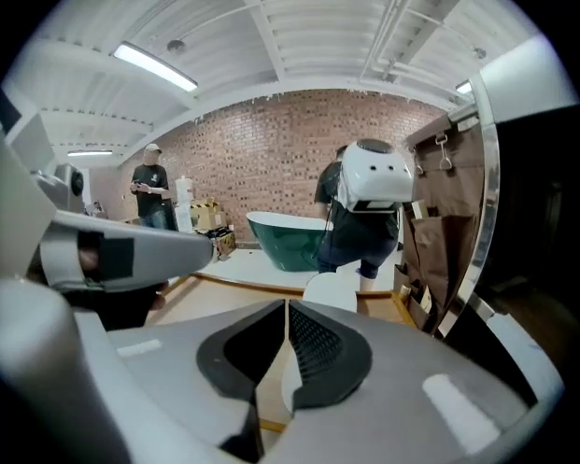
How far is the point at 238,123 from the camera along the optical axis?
5.934 ft

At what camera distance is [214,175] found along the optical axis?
2.095 m

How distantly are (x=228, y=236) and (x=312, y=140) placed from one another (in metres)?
1.947

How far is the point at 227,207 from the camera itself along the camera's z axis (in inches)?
87.62

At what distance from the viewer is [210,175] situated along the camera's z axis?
2.102m

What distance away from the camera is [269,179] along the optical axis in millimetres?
1998

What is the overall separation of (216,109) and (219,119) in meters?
0.247

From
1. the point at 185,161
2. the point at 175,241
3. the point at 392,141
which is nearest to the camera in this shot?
the point at 175,241

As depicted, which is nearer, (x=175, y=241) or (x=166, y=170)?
(x=175, y=241)

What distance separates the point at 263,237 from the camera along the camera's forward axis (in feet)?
5.183

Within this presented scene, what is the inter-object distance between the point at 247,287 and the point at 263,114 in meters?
2.363

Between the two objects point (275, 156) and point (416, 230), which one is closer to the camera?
point (416, 230)

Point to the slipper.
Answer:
(331, 289)

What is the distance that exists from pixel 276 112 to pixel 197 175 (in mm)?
1691

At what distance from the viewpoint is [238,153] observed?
194.7cm

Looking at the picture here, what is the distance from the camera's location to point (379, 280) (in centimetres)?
135.6

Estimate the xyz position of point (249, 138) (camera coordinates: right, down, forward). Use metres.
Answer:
(-0.605, -1.417, 1.860)

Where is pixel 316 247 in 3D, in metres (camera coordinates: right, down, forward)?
(0.282, 0.171, 1.498)
